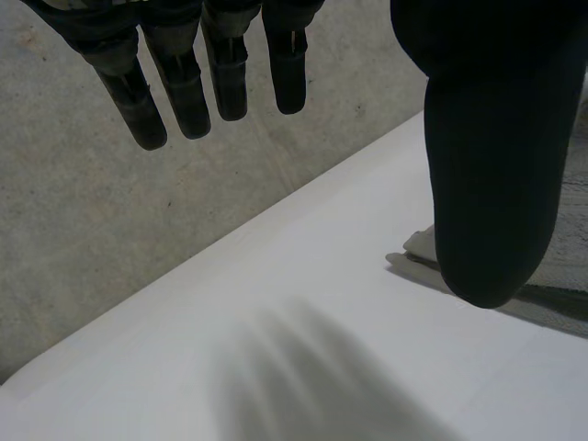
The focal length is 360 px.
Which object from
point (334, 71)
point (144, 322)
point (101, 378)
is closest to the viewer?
point (101, 378)

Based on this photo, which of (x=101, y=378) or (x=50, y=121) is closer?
(x=101, y=378)

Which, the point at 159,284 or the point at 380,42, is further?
the point at 380,42

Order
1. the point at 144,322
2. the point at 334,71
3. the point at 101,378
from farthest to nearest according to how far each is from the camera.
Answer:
the point at 334,71, the point at 144,322, the point at 101,378

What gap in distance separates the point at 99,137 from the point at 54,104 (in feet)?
0.242

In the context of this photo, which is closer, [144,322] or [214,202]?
[144,322]

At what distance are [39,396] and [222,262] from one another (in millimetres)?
277

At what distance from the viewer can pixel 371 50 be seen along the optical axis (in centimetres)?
73.4

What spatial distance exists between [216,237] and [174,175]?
132mm

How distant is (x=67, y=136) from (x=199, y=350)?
16.00 inches

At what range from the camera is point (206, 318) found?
0.420 m

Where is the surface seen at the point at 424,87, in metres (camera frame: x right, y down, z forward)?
(0.287, -0.302, 0.797)

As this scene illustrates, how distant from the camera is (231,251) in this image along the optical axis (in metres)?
0.576

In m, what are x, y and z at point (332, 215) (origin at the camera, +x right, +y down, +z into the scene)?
(0.054, -0.012, 0.524)

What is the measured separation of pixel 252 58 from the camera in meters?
0.642

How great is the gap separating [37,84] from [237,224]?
371 millimetres

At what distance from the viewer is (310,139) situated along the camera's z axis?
705mm

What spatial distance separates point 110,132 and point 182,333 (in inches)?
13.85

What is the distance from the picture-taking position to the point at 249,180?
66.7cm

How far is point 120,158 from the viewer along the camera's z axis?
0.580 metres

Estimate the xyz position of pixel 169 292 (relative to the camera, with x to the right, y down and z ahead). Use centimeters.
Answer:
(-18.9, 10.4, 54.2)

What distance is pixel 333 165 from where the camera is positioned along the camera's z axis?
0.728m

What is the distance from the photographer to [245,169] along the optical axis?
0.662 metres
